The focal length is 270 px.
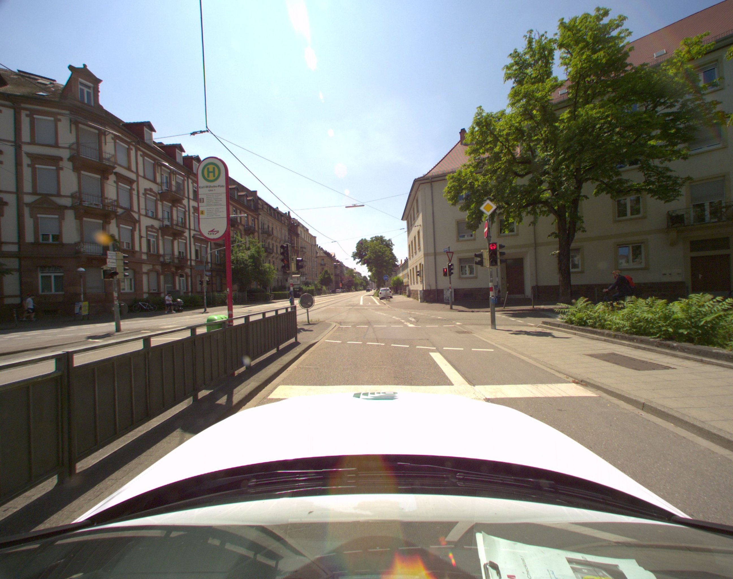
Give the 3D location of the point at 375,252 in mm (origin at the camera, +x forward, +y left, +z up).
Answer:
(51832, -726, 6535)

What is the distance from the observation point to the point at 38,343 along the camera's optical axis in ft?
30.6

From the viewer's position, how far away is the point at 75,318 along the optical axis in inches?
793

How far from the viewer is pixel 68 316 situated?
20.6 metres

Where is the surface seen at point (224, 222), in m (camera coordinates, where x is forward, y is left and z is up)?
(4.60, 2.46, 1.08)

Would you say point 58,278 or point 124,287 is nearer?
point 58,278

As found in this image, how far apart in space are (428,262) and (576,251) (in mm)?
10169

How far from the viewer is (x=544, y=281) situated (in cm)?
1952

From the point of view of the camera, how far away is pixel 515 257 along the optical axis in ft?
68.5

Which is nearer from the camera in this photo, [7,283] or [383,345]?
[383,345]

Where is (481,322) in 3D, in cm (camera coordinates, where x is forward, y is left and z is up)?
(1149, -460, -142)

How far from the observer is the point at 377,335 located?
8817 mm

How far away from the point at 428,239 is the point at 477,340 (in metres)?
16.3

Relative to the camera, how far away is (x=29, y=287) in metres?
19.8

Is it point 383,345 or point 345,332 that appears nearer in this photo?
point 383,345

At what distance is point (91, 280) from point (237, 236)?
18018 millimetres

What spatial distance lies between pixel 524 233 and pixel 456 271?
215 inches

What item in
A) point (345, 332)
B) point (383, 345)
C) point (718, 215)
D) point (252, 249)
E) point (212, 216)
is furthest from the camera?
point (252, 249)

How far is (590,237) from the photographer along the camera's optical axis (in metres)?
18.0

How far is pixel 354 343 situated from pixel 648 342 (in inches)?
261

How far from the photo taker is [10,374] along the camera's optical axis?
218 inches

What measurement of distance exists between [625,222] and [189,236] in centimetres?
4018

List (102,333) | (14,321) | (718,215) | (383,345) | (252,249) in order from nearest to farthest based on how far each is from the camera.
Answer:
(383,345)
(102,333)
(718,215)
(14,321)
(252,249)
